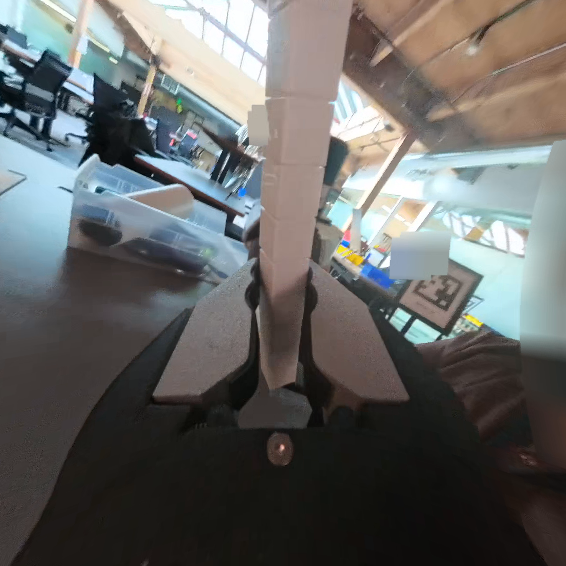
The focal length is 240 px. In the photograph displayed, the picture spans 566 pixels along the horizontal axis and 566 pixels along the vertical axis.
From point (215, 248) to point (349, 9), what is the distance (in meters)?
0.40

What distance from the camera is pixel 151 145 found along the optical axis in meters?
1.84

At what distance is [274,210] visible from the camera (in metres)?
0.10

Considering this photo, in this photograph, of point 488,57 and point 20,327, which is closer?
point 20,327

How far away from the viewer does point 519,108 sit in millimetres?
3036

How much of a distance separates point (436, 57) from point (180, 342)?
4.65m

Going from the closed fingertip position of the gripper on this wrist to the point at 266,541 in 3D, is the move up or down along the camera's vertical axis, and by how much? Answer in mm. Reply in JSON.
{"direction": "down", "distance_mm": 57}

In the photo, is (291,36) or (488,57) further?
(488,57)

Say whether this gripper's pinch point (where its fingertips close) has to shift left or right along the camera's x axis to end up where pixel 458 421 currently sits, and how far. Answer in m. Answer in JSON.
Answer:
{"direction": "right", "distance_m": 0.043}

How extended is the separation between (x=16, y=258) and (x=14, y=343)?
5.53 inches

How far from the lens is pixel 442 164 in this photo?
3.71m

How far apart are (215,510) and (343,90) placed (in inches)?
246.88

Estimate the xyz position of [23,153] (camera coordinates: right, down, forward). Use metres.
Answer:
(-0.597, -0.299, 0.547)

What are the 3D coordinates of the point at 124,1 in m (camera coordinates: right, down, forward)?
(-3.031, -5.378, 4.534)

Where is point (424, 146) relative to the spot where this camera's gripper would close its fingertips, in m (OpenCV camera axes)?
(2.482, -2.374, 4.017)

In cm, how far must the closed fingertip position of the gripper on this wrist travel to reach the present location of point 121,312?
24.6

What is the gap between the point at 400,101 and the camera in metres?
3.73

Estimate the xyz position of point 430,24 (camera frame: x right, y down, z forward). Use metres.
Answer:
(1.713, -3.004, 2.757)

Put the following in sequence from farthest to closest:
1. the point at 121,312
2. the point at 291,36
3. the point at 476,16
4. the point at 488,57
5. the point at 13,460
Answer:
the point at 488,57 > the point at 476,16 > the point at 121,312 > the point at 13,460 > the point at 291,36

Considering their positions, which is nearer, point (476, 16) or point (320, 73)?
point (320, 73)

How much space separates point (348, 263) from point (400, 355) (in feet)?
8.06

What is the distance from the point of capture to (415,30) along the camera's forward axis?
289.6 cm

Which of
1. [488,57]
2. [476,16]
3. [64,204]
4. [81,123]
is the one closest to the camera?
[64,204]

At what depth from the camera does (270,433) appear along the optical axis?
0.171 feet

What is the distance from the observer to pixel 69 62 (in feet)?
15.12

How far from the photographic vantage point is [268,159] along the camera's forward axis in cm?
9.4

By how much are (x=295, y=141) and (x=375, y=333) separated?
0.07 m
